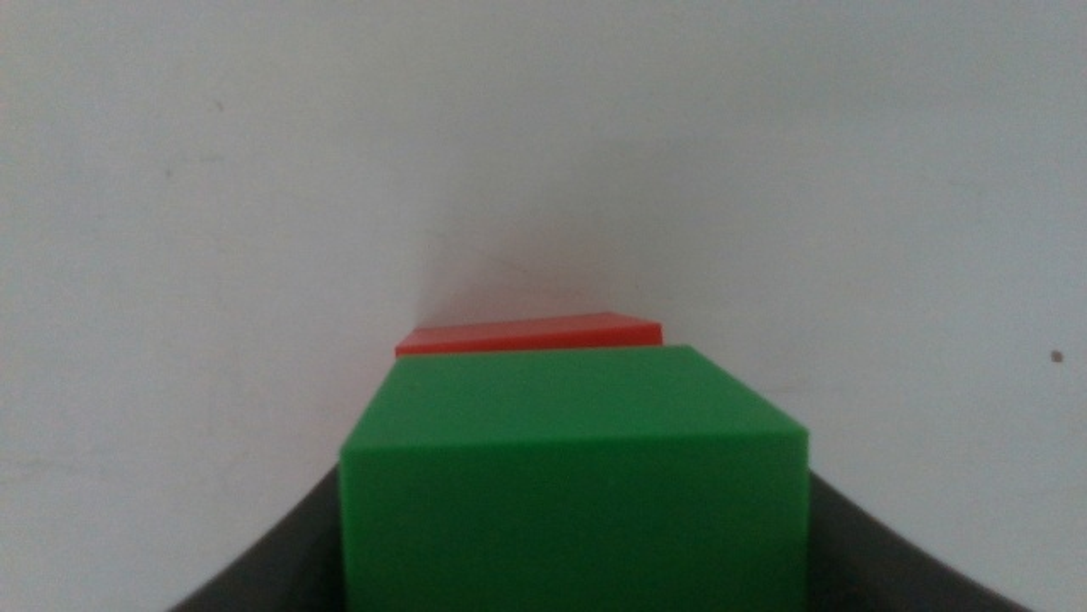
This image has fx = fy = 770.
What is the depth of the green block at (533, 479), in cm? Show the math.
True span: about 5.6 cm
Edges: (342, 479), (807, 479)
Span in the image = 807 - 342 = 465 px
Distance from the camera = focal length * true span / span in the image = 770 * 5.6 / 465 = 9.3 cm
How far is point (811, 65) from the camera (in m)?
0.20
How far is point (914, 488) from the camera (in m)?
0.20
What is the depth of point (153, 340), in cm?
18.3
